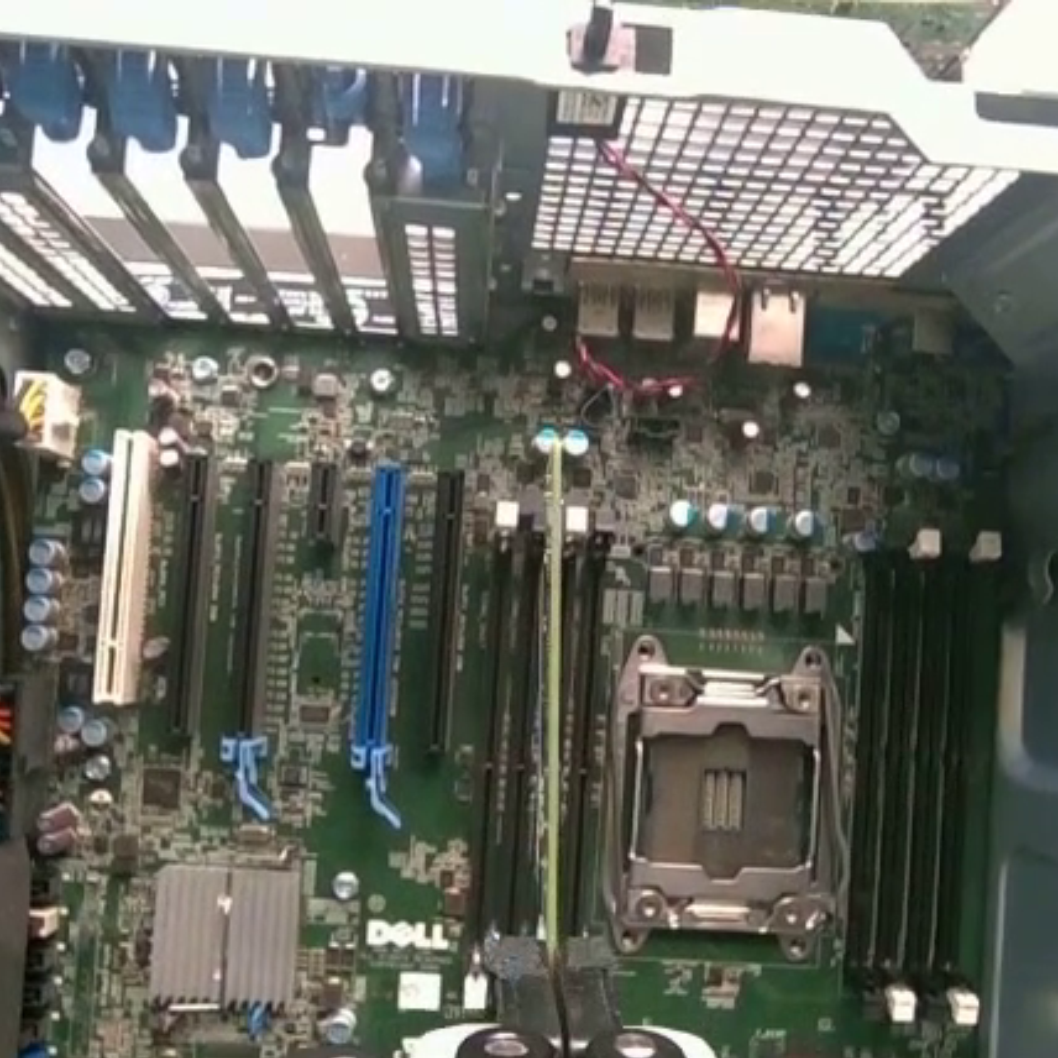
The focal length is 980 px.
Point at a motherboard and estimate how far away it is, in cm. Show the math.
Position in the image: (451, 653)
Edges: (56, 741), (991, 720)
Size in pixels = √((991 − 56)² + (741 − 720)²) = 935 px
True size ≈ 30.7 cm
Depth = focal length × true size / size in pixels = 980 × 30.7 / 935 = 32.2 cm
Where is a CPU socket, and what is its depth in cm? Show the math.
Position in the image: (727, 765)
Edges: (716, 929), (728, 670)
Size in pixels = √((728 − 716)² + (929 − 670)²) = 259 px
True size ≈ 8.5 cm
Depth = focal length × true size / size in pixels = 980 × 8.5 / 259 = 32.2 cm
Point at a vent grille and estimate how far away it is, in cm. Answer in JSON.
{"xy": [819, 191], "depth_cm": 24.2}
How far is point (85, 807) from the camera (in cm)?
31.5
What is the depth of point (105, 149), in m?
0.214
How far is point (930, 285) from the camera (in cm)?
29.5
